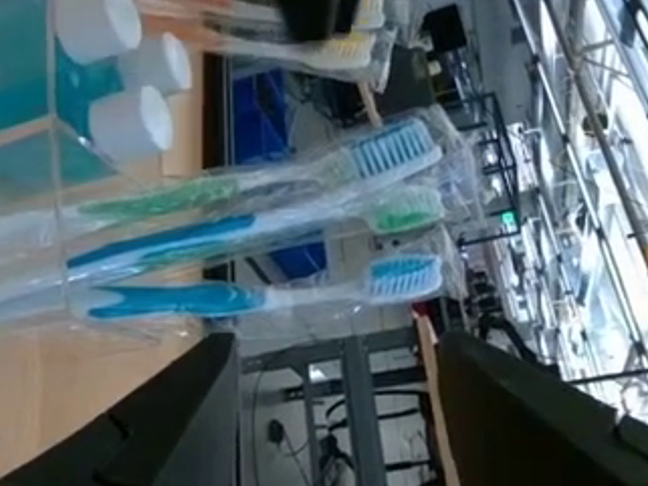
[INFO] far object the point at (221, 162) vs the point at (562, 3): The point at (562, 3)
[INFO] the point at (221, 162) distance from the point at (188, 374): 44 cm
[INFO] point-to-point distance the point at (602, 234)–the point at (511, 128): 99 cm
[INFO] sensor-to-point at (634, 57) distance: 457 cm
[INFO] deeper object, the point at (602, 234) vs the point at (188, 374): The point at (602, 234)
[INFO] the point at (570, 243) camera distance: 474 cm
